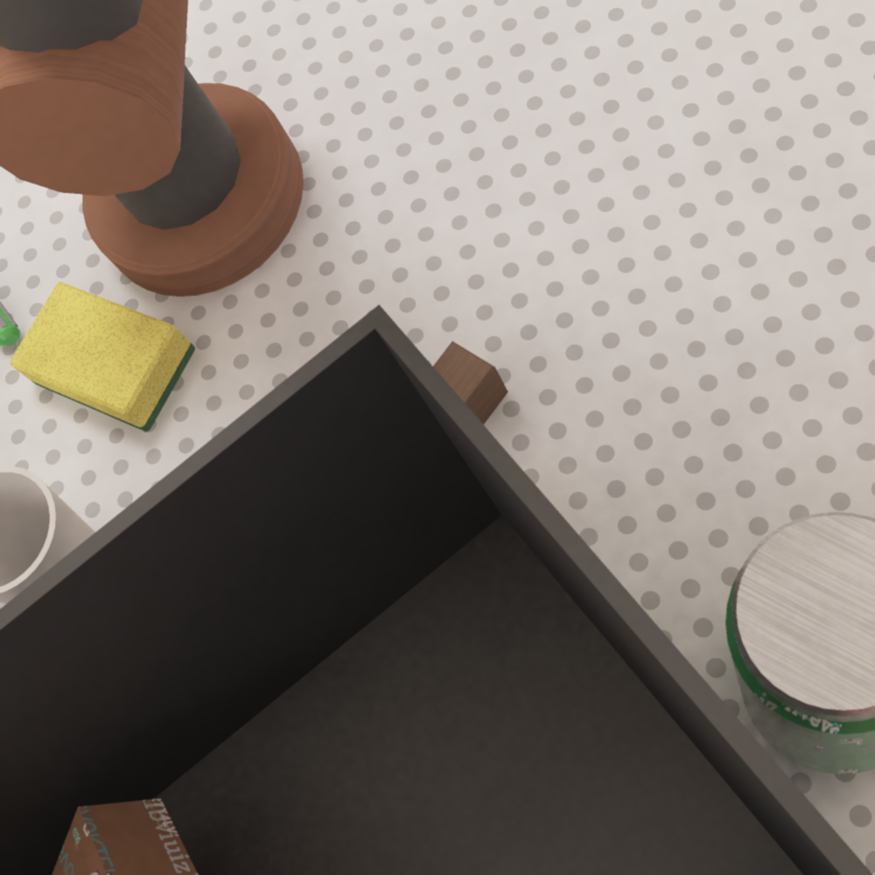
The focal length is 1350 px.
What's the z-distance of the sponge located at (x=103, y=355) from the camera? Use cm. about 75.1 centimetres
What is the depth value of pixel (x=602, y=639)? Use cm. about 64.8 centimetres
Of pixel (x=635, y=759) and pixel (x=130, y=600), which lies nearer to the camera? pixel (x=130, y=600)
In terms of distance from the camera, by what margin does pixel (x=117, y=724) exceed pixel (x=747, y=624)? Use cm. about 8.8 centimetres
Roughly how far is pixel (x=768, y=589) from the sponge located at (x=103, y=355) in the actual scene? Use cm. about 40.7 centimetres
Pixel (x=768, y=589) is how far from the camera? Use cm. about 50.8 centimetres
